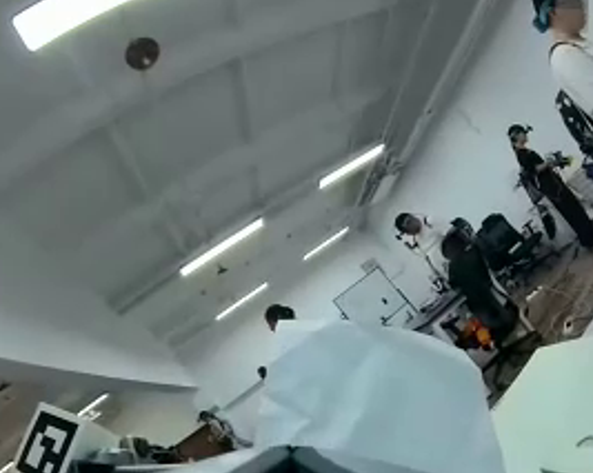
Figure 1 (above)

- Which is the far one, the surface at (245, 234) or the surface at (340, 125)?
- the surface at (340, 125)
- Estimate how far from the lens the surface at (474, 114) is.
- 4.76 m
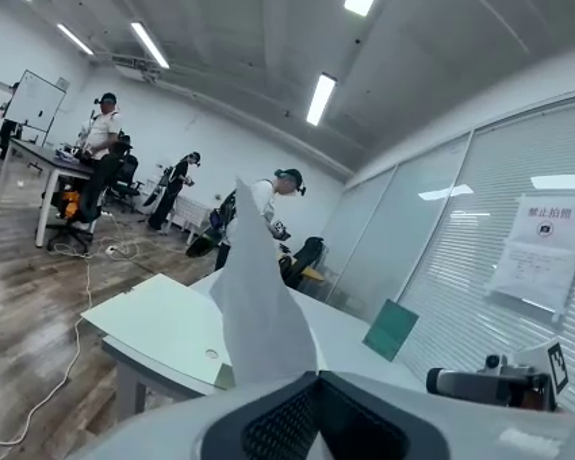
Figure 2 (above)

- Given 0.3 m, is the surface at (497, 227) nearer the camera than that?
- no
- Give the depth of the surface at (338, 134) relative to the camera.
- 3.94 m
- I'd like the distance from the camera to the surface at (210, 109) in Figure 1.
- 3.80 m
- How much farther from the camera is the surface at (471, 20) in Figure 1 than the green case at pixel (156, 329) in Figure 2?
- 3.14 m
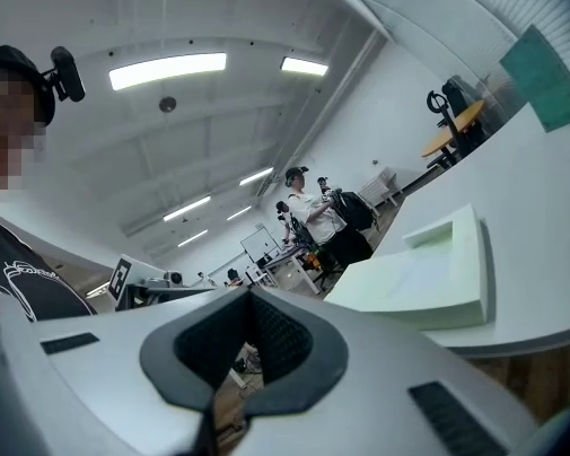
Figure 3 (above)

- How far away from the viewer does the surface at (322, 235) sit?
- 1.96 m
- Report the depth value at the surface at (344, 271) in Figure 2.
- 2.29 m
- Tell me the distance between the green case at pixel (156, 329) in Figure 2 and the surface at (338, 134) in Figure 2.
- 4.33 m
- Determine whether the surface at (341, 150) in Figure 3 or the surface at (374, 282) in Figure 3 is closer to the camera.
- the surface at (374, 282) in Figure 3
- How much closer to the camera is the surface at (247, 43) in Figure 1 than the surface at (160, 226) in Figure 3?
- 1.27 m
